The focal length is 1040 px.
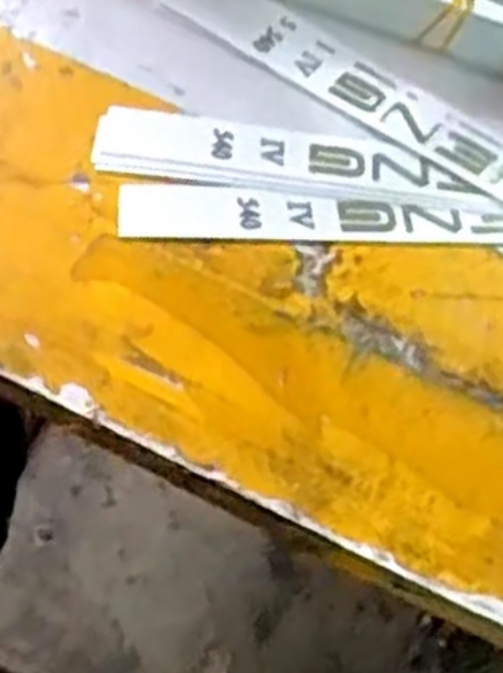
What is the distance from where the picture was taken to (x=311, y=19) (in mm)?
357

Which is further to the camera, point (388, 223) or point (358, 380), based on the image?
point (388, 223)

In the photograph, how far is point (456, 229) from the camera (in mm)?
322

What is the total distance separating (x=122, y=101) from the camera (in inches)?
12.92

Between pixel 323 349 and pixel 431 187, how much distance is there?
7.0 centimetres

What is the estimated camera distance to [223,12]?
0.354 m

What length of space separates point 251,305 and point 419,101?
9.9cm

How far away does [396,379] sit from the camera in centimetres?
29.1

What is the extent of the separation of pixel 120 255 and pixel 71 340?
0.032 meters

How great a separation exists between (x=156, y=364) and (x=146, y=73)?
11.1 cm

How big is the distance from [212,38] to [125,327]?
0.118m

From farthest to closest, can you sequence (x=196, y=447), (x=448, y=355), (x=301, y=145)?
(x=301, y=145)
(x=448, y=355)
(x=196, y=447)

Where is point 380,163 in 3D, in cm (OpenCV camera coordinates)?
(3.9, -5.3, 33.0)

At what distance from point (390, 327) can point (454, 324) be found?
1.9cm

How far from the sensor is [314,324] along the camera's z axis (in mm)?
296

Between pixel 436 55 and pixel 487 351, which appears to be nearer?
pixel 487 351

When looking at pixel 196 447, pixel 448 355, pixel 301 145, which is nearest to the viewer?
pixel 196 447

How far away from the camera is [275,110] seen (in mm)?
336

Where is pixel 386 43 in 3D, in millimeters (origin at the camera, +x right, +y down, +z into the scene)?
(44, -96, 355)

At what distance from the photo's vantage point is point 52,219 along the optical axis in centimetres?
30.1

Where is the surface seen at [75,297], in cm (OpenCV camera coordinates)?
(-4.9, -1.1, 28.8)

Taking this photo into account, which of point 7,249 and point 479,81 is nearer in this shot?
point 7,249

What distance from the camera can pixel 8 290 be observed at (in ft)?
0.934
